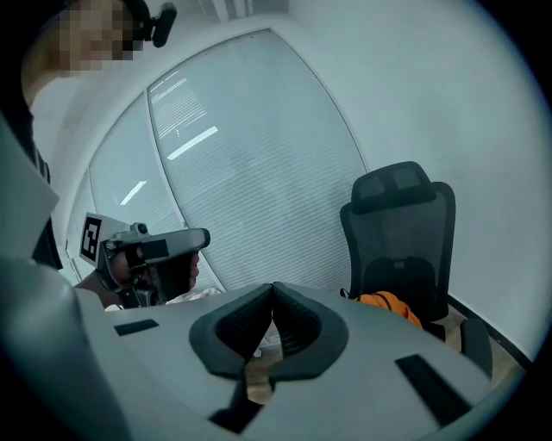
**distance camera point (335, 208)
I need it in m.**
0.699 metres.

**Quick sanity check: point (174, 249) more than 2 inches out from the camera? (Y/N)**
Y.

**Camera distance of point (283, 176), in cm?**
66.3 centimetres.

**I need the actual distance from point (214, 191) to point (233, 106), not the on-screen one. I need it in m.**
0.503 metres.

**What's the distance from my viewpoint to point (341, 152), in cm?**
64.4 centimetres.

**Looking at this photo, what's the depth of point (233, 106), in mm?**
582 millimetres.

